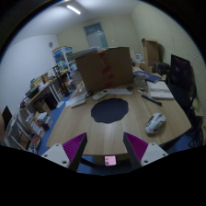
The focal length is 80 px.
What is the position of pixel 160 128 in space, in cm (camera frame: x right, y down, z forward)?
(24.7, 11.0, 26.7)

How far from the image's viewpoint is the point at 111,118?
39.6cm

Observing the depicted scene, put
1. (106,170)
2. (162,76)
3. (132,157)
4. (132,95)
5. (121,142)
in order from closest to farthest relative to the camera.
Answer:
(132,157), (121,142), (132,95), (106,170), (162,76)

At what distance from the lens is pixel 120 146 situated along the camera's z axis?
0.266 metres

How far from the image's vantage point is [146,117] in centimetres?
34.0

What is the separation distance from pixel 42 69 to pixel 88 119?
3.006 m

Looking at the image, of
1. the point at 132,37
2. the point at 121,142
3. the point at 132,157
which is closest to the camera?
the point at 132,157

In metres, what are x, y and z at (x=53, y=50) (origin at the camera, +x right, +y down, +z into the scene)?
(-2.179, -2.325, 2.423)

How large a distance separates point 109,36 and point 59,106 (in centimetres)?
354.7

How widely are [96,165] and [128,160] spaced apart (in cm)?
39.2

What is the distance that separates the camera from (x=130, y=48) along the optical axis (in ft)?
9.642

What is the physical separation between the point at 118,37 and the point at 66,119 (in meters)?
3.921

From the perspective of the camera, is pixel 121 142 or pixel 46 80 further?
pixel 46 80

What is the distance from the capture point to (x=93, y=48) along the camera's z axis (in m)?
0.533

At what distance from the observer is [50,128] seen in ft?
4.727

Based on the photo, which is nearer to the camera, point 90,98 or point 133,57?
point 90,98

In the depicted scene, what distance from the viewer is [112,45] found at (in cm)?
297.4

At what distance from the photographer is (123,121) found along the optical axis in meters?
0.361

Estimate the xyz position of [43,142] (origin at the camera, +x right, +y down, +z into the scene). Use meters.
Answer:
(-1.203, 0.814, 1.113)

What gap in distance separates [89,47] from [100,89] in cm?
354.0

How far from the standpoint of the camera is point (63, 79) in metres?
2.583

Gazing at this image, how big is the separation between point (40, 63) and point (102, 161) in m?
3.319

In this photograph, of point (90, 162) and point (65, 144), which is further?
point (90, 162)
